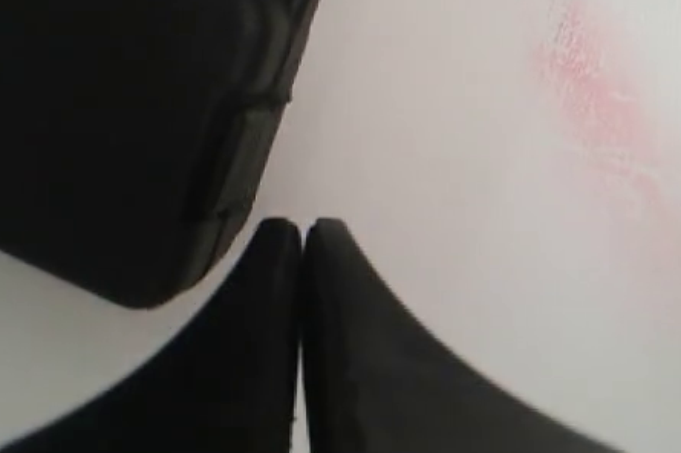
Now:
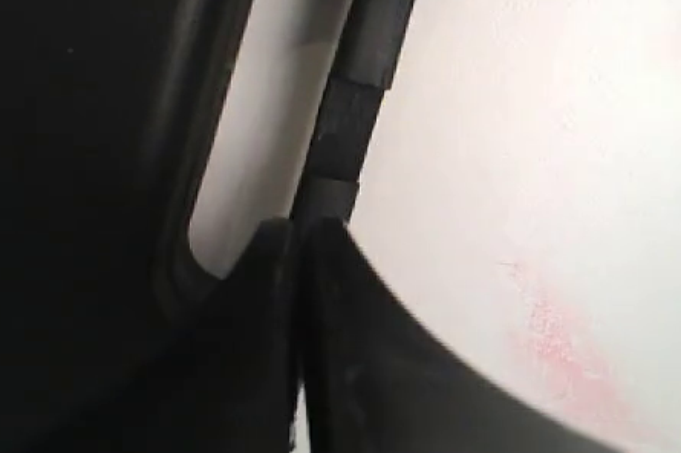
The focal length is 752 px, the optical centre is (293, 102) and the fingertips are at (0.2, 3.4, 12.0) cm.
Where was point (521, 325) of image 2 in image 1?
[545, 37]
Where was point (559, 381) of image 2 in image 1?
[580, 100]
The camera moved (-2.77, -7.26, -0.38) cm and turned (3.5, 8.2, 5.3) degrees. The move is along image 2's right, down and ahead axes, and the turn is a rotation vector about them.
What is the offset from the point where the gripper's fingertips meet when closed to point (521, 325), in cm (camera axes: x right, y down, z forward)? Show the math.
In image 1: (545, 37)
Lens distortion: small
With the camera's turn undone = (545, 37) rotated by (-3.5, -8.2, -5.3) degrees = (425, 67)
Parallax in y = 67 − 325 = -258 px
Pixels from centre = 67 − 102 = -35 px
Depth = (focal length × move down − pixels from centre × move ahead) ÷ parallax = (752 × (-7.26) − (-35) × (-0.38)) ÷ (-258) = (-5459.52 − 13.3) ÷ (-258) = -5472.82 ÷ (-258) = 21.2 cm
Right of the camera = (x − centre x) × depth ÷ focal length = (521 − 293) × 21.2 ÷ 752 = 6.4 cm
Down from the camera = (y − centre y) × depth ÷ focal length = (325 − 102) × 21.2 ÷ 752 = 6.3 cm
Offset = (right, down, depth) − fingertips = (6.4, 6.3, 21.2) − (0.2, 3.4, 12.0) = (6.2, 2.9, 9.2) cm
Between the fingers? no
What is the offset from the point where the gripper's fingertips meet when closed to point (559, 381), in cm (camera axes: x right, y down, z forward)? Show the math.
In image 1: (580, 100)
Lens distortion: small
With the camera's turn undone = (580, 100) rotated by (-3.5, -8.2, -5.3) degrees = (463, 125)
Parallax in y = 125 − 381 = -256 px
Pixels from centre = 125 − 102 = 23 px
Depth = (focal length × move down − pixels from centre × move ahead) ÷ parallax = (752 × (-7.26) − 23 × (-0.38)) ÷ (-256) = (-5459.52 − (-8.74)) ÷ (-256) = -5450.78 ÷ (-256) = 21.3 cm
Right of the camera = (x − centre x) × depth ÷ focal length = (559 − 293) × 21.3 ÷ 752 = 7.5 cm
Down from the camera = (y − centre y) × depth ÷ focal length = (381 − 102) × 21.3 ÷ 752 = 7.9 cm
Offset = (right, down, depth) − fingertips = (7.5, 7.9, 21.3) − (0.2, 3.4, 12.0) = (7.3, 4.5, 9.3) cm
Between the fingers? no
